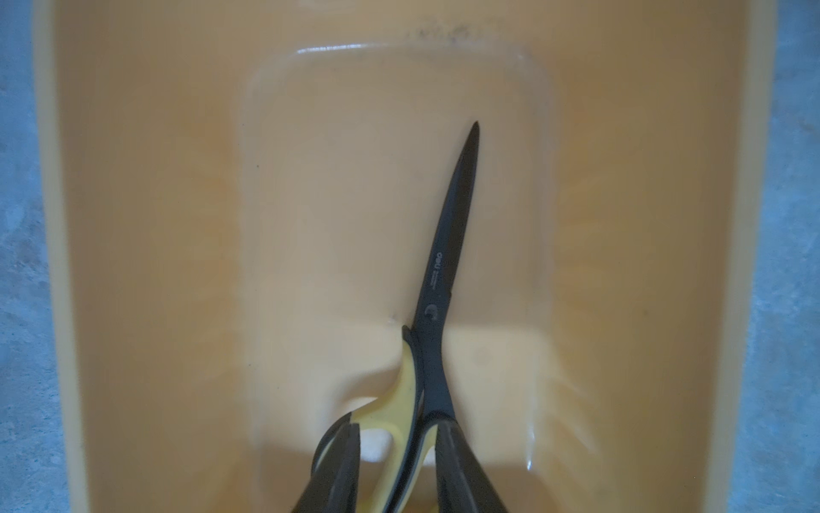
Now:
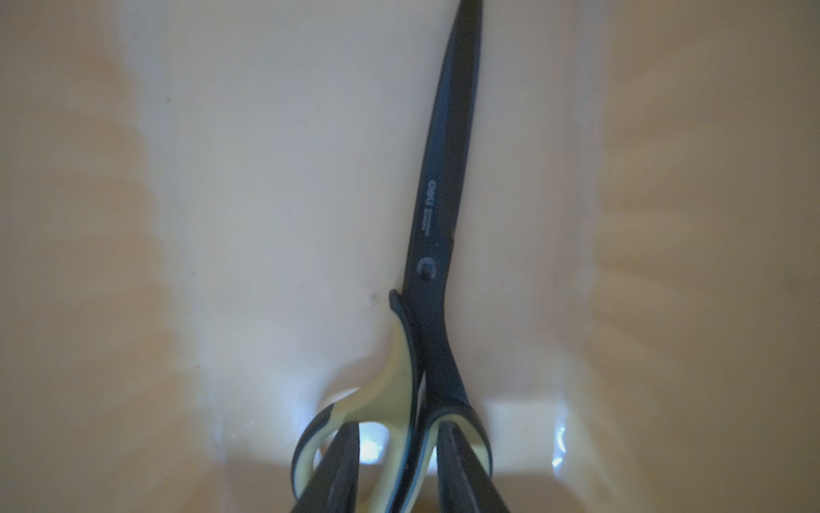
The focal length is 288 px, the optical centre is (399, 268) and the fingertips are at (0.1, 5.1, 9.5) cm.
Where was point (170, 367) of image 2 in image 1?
[231, 362]
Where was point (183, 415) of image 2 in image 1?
[235, 404]
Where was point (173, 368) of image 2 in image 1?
[233, 363]
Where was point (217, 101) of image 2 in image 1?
[294, 171]
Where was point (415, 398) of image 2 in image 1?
[416, 410]
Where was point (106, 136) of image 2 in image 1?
[215, 188]
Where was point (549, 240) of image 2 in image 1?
[521, 284]
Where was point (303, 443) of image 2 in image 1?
[326, 439]
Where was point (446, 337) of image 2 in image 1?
[442, 365]
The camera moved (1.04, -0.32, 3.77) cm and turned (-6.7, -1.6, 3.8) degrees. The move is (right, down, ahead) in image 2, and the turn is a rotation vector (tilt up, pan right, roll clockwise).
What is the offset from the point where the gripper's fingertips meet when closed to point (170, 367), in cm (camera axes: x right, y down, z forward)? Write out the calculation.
Same point in image 1: (231, 362)
Lens distortion: small
With the camera's turn undone = (231, 362) rotated by (6.7, 1.6, -3.8) degrees = (252, 335)
Shift in x = 252 - 170 = 82 px
Pixels from centre = 252 - 399 = -147 px
Depth = (focal length * move right - pixels from centre * move ahead) / shift = (288 * 1.04 - (-147) * 3.77) / 82 = (299.52 - (-554.19)) / 82 = 853.71 / 82 = 10.4 cm
Right of the camera ≈ -8.3 cm
Down from the camera ≈ 3.3 cm
From the fingertips = (right, down, depth) - fingertips = (-8.3, 3.3, 10.4) - (0.1, 5.1, 9.5) = (-8.4, -1.8, 0.9) cm
Is that point where the fingertips would close? no
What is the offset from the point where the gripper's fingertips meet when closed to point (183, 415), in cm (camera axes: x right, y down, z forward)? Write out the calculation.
Same point in image 1: (235, 404)
Lens distortion: small
With the camera's turn undone = (235, 404) rotated by (6.7, 1.6, -3.8) degrees = (261, 373)
Shift in x = 261 - 183 = 78 px
Pixels from centre = 261 - 399 = -138 px
Depth = (focal length * move right - pixels from centre * move ahead) / shift = (288 * 1.04 - (-138) * 3.77) / 78 = (299.52 - (-520.26)) / 78 = 819.78 / 78 = 10.5 cm
Right of the camera ≈ -7.9 cm
Down from the camera ≈ 5.0 cm
From the fingertips = (right, down, depth) - fingertips = (-7.9, 5.0, 10.5) - (0.1, 5.1, 9.5) = (-8.0, -0.1, 1.0) cm
Is that point where the fingertips would close? no
